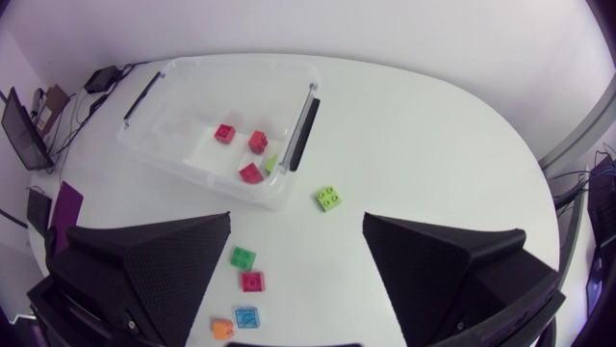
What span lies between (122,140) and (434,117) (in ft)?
2.025

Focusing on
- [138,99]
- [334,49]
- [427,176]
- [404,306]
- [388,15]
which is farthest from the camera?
[334,49]

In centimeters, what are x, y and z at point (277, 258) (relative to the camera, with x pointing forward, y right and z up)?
(33.0, -3.5, -15.6)

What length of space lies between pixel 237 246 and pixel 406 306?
330 mm

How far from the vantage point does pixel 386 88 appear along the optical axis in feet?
1.577

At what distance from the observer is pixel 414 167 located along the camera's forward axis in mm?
383

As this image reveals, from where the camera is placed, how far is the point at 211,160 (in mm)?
425

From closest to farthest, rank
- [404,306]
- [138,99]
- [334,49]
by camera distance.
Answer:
1. [404,306]
2. [138,99]
3. [334,49]

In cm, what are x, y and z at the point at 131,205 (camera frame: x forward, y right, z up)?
(38.9, -38.7, -10.0)

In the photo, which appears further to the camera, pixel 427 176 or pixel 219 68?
pixel 427 176

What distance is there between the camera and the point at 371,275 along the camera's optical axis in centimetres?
30.5

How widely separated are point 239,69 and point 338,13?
12.31 inches

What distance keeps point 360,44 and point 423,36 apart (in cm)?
17.4

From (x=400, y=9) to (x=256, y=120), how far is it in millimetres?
419

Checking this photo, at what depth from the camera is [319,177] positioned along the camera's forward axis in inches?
15.36

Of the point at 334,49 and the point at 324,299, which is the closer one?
the point at 324,299

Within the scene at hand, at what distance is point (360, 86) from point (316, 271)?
41.1 cm

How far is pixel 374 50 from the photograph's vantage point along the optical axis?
0.506 meters

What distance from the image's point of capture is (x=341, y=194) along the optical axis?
0.373m

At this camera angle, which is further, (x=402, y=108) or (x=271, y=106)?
(x=402, y=108)

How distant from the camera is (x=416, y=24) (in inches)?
15.55

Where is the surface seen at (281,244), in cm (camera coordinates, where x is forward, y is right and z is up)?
(34.1, -2.9, -13.4)

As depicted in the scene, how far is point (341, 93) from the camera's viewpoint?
18.86 inches
